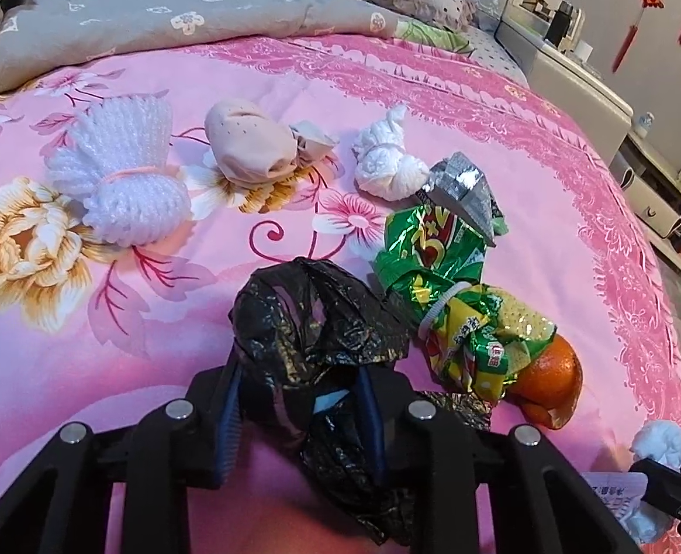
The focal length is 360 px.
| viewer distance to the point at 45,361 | 11.0 centimeters |
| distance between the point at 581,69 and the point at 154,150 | 132.1 centimeters |
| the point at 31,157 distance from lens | 17.1 centimeters |
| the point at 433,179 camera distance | 23.3 centimeters |
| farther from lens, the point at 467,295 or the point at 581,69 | the point at 581,69 |
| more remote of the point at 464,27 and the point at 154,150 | the point at 464,27 |
